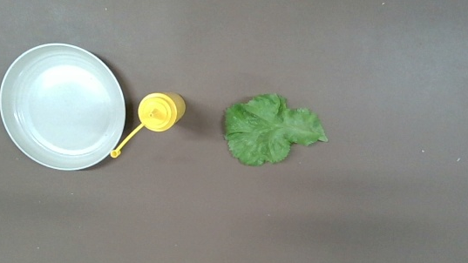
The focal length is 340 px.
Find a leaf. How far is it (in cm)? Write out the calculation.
Position in the image: (261, 129)
Endpoints: (228, 144), (311, 112)
Span in pixels = √((311 − 228)² + (144 − 112)²) = 89 px
Physical span ≈ 14.5 cm
Distance from the camera = focal length × physical span / span in pixels = 340 × 14.5 / 89 = 55.4 cm
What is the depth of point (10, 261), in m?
0.61
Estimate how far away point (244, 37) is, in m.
0.53
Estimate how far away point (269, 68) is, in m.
0.54
